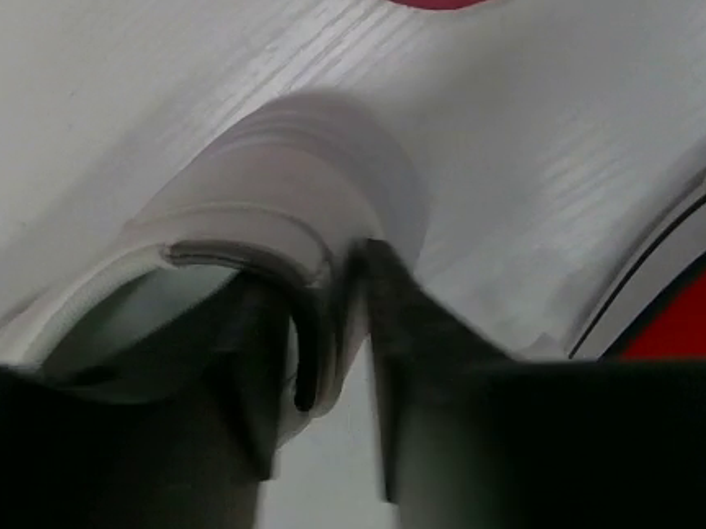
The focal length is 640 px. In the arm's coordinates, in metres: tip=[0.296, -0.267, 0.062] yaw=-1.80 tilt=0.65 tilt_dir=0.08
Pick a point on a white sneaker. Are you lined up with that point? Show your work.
White sneaker: pixel (291, 178)
Spot straight below the gripper: (327, 248)
Offset right in the picture ≈ -0.009 m
Offset up in the picture ≈ 0.014 m
Picture right, in the arm's axes = (cos(yaw), sin(yaw)) = (cos(-1.80), sin(-1.80)) = (-0.227, -0.974)
Picture up, in the arm's axes = (-sin(yaw), cos(yaw)) = (0.974, -0.227)
Move = offset right · picture right + offset up · picture up = -0.009 · (-0.227, -0.974) + 0.014 · (0.974, -0.227) = (0.016, 0.006) m
Target = tip + move = (0.296, -0.267) + (0.016, 0.006) = (0.312, -0.261) m
Distance to move = √(0.016² + 0.006²) = 0.017 m
Lined up (within 0.02 m)? 0.017 < 0.02, so yes
